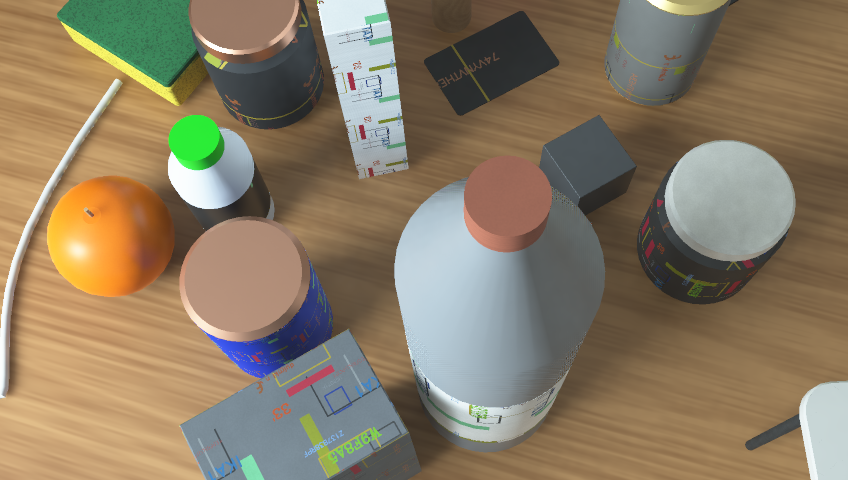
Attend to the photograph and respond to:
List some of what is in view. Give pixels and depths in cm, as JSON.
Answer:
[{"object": "bottle", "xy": [496, 301], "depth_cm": 35.6}, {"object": "jar", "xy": [259, 58], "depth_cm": 59.7}]

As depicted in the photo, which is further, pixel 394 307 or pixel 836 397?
pixel 394 307

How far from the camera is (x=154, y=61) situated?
2.196 ft

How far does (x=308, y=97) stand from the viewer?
0.666 metres

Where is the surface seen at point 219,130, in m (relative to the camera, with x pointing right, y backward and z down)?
(-0.124, -0.579, -0.067)

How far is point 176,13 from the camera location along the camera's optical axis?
682 millimetres

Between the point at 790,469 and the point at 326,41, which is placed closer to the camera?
the point at 326,41

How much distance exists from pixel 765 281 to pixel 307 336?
1.000 feet

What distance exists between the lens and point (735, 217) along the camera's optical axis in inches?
21.52

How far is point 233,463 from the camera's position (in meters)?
0.450

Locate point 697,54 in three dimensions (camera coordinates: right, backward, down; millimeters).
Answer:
(178, -620, -121)

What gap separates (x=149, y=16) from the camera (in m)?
0.682

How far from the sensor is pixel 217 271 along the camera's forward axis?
20.95 inches

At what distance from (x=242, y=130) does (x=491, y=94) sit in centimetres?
18.2

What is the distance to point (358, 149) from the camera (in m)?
0.625

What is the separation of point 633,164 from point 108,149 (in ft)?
1.212

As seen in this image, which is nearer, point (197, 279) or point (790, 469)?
point (197, 279)

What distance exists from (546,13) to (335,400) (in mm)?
377
